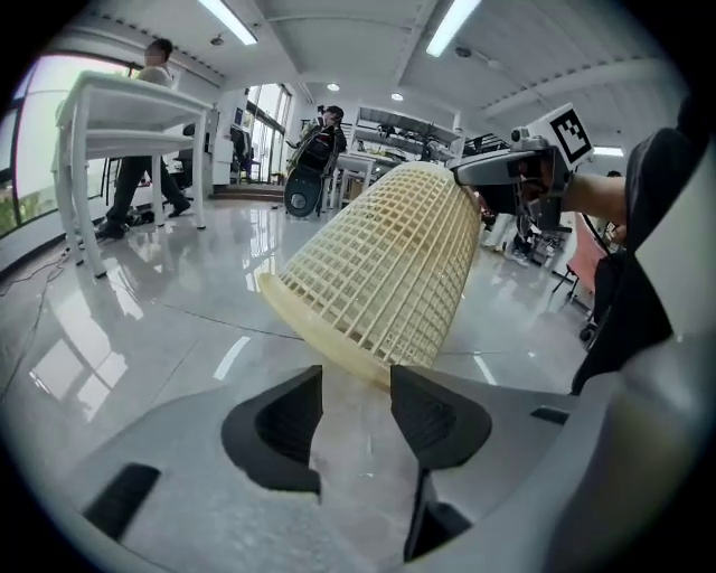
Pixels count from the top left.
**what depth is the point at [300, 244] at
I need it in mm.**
Roughly 842 millimeters.

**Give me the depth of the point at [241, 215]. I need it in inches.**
About 52.8 inches from the camera.

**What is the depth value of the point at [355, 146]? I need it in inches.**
It's about 96.9 inches away.

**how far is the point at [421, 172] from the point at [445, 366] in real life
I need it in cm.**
Looks like 36.9 centimeters.

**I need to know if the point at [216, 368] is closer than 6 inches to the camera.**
no

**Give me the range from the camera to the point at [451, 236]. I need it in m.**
The point at [451, 236] sits about 0.167 meters away.

